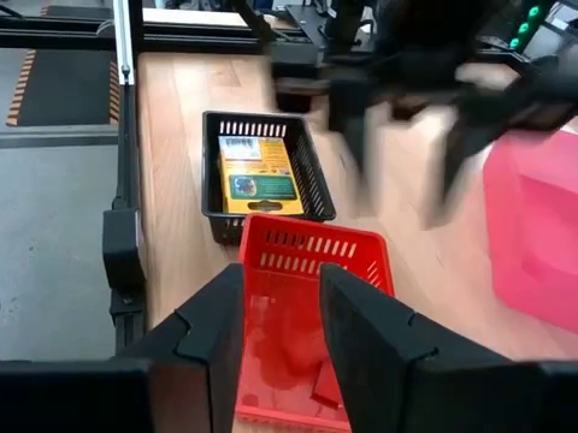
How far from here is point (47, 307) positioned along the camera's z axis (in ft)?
3.65

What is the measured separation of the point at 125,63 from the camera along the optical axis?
51.5 centimetres

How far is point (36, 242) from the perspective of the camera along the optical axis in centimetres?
125.3

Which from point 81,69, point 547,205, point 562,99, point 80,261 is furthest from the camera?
point 81,69

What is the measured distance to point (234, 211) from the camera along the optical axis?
1.128 feet

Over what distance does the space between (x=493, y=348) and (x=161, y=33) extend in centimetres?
62.1

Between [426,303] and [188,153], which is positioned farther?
[188,153]

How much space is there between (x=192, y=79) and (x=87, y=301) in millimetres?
896

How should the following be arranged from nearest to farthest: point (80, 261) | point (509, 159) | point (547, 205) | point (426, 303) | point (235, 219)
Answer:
point (235, 219) → point (426, 303) → point (509, 159) → point (547, 205) → point (80, 261)

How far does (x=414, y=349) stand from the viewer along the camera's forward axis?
6.4cm

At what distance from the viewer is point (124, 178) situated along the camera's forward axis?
1.270 ft

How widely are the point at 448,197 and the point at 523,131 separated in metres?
0.08

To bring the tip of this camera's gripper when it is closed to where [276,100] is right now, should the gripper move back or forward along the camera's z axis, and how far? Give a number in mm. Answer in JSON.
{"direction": "forward", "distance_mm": 160}

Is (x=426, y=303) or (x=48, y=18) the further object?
(x=48, y=18)

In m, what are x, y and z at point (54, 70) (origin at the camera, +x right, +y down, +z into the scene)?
(-1.276, -0.798, 1.993)

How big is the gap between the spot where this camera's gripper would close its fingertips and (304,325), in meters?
0.21

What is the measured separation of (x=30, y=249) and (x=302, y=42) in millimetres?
1131

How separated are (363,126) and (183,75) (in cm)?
40.7

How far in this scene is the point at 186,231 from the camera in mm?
361

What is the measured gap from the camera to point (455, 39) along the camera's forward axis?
0.24 m

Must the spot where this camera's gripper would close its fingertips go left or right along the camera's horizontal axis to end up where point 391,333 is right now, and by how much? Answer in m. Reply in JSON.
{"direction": "right", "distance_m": 0.018}

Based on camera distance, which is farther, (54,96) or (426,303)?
(54,96)

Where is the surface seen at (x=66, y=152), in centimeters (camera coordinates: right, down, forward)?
(-95.3, -27.6, 158.0)

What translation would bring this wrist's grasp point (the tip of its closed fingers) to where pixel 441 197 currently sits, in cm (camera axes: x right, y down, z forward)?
(8.7, -2.9, 12.3)

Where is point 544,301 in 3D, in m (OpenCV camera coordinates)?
(0.215, 0.072, 0.351)

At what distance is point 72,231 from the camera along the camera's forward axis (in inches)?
51.68

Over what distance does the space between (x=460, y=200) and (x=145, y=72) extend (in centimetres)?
45.6
